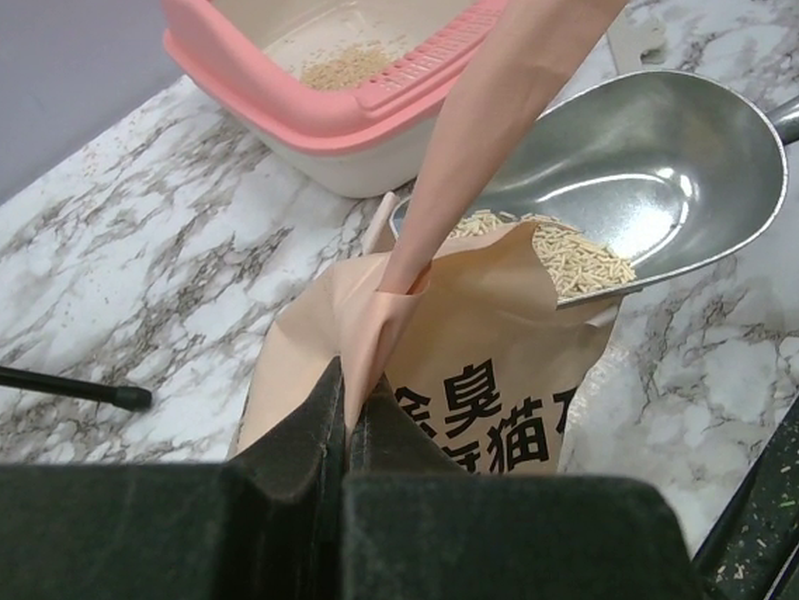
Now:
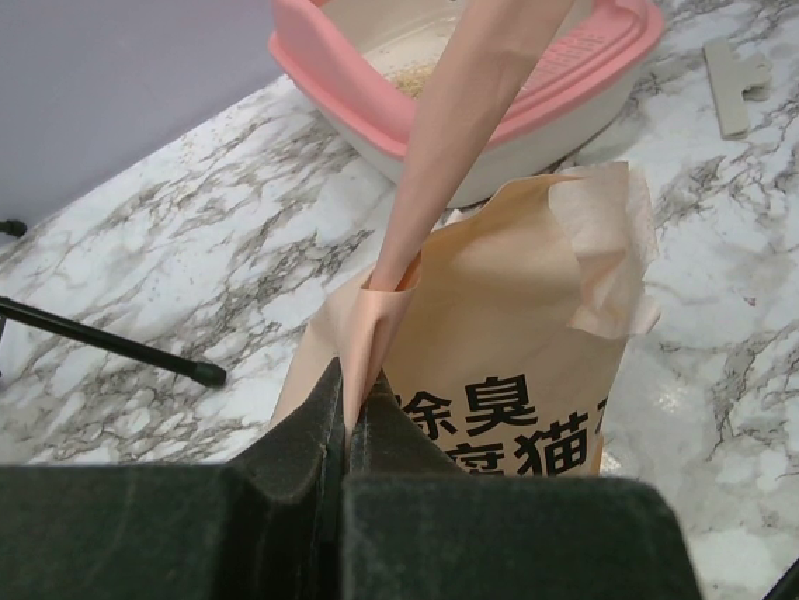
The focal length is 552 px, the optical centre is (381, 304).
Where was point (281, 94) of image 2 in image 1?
[186, 94]
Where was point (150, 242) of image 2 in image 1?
[59, 263]
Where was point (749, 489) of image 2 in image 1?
[677, 446]
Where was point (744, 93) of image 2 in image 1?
[643, 57]
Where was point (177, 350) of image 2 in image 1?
[97, 376]
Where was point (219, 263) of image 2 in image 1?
[135, 278]
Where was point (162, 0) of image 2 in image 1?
[39, 2]
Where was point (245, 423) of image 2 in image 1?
[176, 444]
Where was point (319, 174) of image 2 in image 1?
[232, 175]
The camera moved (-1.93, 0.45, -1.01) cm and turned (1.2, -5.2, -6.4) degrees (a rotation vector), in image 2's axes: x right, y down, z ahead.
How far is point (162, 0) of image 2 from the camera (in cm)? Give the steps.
Match in image 1: (39, 2)
Lens distortion: small
Without the rotation = (39, 2) rotated by (-1.2, 5.2, 6.4) degrees = (140, -1)
Shift in x = 140 - 162 = -22 px
Pixels from centre = 140 - 381 = -241 px
Depth = (focal length * move right - pixels from centre * move ahead) / shift = (552 * (-1.93) - (-241) * (-1.01)) / (-22) = (-1065.36 - 243.41) / (-22) = -1308.77 / (-22) = 59.5 cm
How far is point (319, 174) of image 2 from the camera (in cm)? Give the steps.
Match in image 1: (232, 175)
Lens distortion: small
Without the rotation = (232, 175) rotated by (-1.2, 5.2, 6.4) degrees = (299, 177)
Shift in x = 299 - 319 = -20 px
Pixels from centre = 299 - 381 = -82 px
Depth = (focal length * move right - pixels from centre * move ahead) / shift = (552 * (-1.93) - (-82) * (-1.01)) / (-20) = (-1065.36 - 82.82) / (-20) = -1148.18 / (-20) = 57.4 cm
